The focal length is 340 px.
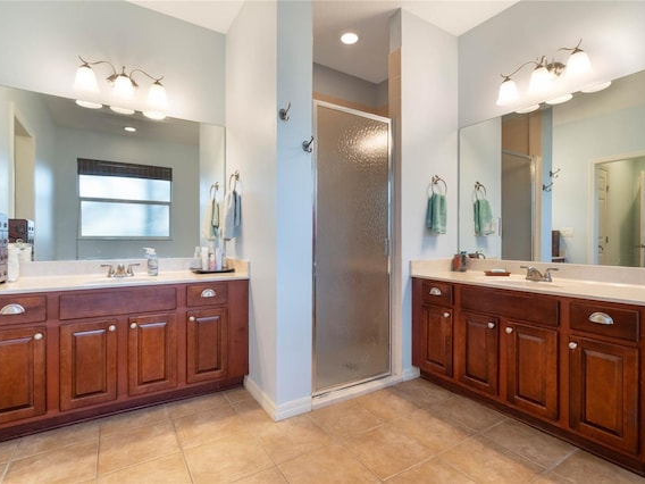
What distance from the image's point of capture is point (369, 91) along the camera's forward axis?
154 inches

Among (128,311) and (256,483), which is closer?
(256,483)

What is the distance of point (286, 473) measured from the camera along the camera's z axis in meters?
1.58

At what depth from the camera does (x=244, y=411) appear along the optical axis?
2.15 metres

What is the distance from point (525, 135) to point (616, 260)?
1066 mm

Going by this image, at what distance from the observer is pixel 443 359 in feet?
8.01

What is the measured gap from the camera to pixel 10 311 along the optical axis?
1.82 metres

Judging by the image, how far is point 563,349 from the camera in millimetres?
1766

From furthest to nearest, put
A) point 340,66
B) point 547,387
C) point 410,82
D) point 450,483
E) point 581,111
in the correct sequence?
1. point 340,66
2. point 410,82
3. point 581,111
4. point 547,387
5. point 450,483

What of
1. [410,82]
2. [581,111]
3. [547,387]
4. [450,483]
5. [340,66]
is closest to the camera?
[450,483]

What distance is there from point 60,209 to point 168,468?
1.85m

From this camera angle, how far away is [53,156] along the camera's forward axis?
7.70ft

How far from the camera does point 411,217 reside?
2.67 meters

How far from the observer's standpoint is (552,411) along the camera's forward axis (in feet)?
5.94

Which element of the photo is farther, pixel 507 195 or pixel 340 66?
pixel 340 66

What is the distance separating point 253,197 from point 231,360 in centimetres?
116

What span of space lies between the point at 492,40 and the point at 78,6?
305 cm

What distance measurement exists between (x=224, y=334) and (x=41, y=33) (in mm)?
2330

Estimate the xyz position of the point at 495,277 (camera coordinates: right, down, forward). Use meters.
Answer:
(1.27, 0.26, 2.45)

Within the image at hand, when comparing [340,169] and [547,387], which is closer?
[547,387]

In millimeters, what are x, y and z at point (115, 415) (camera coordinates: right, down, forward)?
(-1276, 1069, 2118)

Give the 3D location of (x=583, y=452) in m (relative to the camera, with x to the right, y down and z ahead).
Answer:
(1.33, 1.07, 1.70)

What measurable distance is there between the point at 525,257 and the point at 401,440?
1607 mm
